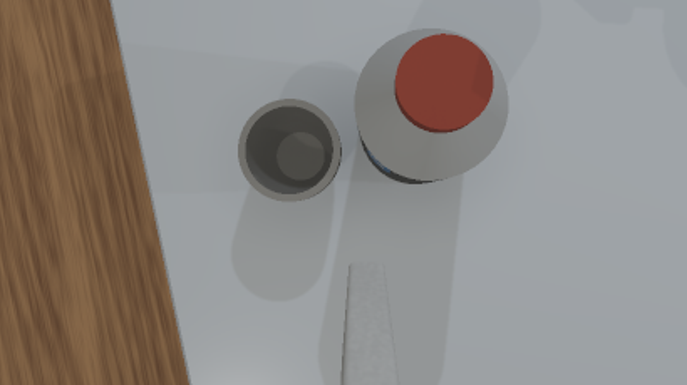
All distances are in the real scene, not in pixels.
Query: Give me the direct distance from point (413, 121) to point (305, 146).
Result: approximately 17.5 cm
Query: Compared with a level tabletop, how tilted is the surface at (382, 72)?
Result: approximately 65°
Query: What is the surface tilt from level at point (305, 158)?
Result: approximately 0°
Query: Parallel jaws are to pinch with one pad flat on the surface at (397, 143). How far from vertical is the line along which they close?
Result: approximately 65°
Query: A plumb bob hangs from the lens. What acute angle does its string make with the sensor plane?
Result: approximately 88°
